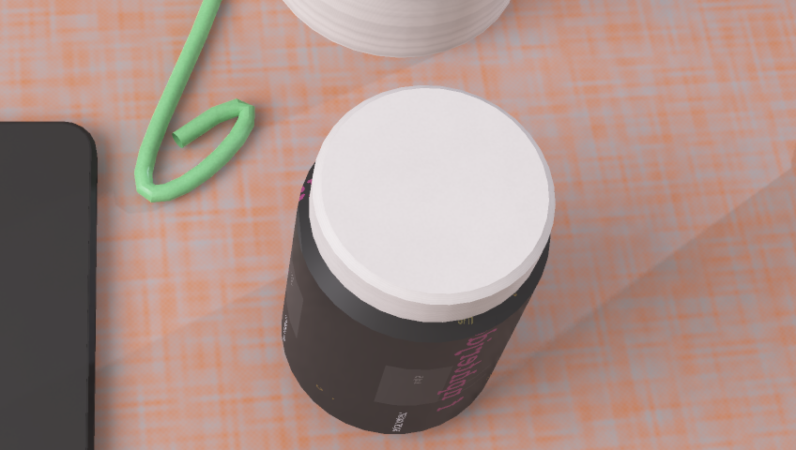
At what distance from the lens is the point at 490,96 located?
0.502 m

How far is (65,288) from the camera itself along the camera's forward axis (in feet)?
1.467

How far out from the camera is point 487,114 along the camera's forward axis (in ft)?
1.257

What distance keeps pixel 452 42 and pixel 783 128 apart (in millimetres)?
113

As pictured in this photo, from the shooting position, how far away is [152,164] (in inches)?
18.59

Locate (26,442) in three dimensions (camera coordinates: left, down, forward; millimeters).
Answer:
(102, 60, 427)

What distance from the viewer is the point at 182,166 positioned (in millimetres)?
478

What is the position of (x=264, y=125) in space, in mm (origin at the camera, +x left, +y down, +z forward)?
(42, -32, 487)

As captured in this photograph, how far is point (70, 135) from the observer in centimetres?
46.8

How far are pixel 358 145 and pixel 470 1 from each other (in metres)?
0.125

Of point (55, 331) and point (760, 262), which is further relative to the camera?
point (760, 262)

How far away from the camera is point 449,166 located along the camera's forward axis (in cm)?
37.6

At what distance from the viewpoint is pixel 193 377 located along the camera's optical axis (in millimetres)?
449

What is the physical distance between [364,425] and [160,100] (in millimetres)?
123

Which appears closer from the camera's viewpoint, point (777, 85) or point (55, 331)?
point (55, 331)

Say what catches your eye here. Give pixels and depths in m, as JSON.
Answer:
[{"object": "jar", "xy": [414, 256], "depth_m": 0.364}]

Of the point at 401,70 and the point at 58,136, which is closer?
the point at 58,136

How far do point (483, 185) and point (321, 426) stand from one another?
108 millimetres
